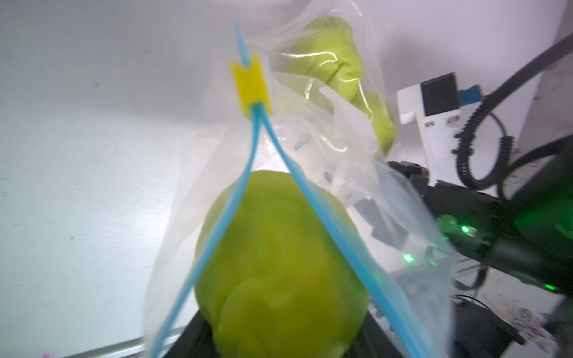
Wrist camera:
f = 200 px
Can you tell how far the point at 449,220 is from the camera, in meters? Close to 0.177 m.
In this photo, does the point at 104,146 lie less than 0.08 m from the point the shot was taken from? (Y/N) N
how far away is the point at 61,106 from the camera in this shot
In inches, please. Roughly 5.9 in from the viewpoint.
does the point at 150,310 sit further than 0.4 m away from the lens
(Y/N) N
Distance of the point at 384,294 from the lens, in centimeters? Maybe 7.3 cm.
